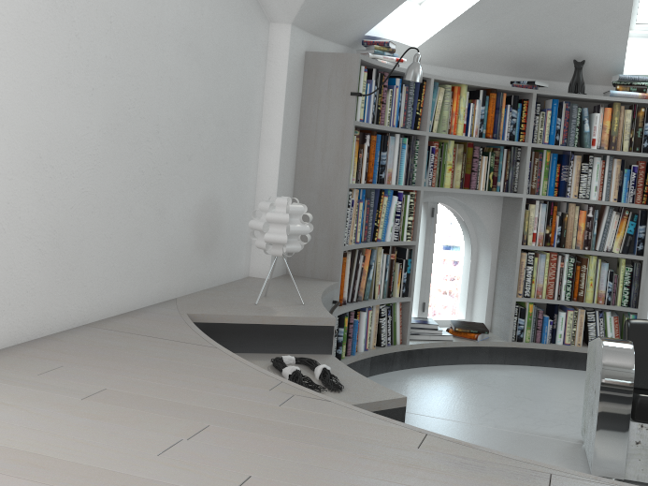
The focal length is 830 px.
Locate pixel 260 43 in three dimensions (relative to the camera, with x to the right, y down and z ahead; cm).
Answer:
(-36, -112, 462)

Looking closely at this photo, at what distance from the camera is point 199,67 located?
396 centimetres

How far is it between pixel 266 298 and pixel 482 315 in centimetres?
282

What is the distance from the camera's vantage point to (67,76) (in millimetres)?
2992

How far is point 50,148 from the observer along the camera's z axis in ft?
9.70

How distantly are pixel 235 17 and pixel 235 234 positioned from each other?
1.18 meters

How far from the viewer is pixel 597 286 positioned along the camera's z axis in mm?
6245

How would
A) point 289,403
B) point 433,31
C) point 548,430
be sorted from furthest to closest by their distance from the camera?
point 433,31, point 548,430, point 289,403

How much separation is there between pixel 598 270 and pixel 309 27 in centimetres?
294

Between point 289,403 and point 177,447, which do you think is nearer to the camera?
point 177,447

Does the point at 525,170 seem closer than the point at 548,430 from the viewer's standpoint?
No

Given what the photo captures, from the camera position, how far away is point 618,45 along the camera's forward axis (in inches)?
235

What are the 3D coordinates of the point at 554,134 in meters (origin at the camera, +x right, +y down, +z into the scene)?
(1.72, -0.81, 6.13)

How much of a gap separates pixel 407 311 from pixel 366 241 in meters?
0.75

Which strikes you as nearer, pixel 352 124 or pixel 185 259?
pixel 185 259

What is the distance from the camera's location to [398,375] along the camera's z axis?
5681 mm

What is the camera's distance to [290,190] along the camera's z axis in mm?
5002

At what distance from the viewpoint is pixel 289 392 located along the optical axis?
263 cm

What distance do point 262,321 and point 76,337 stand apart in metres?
0.94

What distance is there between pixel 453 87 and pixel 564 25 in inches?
35.6

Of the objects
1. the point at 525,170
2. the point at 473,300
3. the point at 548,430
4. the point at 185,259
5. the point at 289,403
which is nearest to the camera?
the point at 289,403

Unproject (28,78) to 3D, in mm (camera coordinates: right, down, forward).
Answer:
(-1001, -557, 2790)

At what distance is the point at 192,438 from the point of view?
2.16 metres
